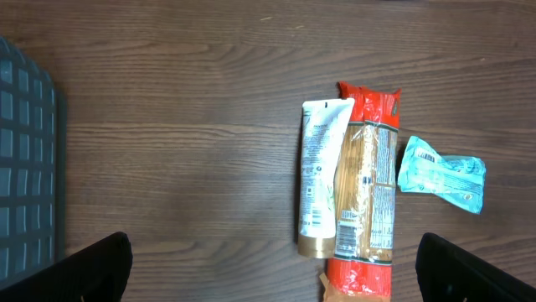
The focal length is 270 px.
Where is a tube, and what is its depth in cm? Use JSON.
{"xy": [327, 113], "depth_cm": 37.3}
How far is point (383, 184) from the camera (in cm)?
36.3
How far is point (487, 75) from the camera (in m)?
0.439
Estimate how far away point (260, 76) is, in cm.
40.5
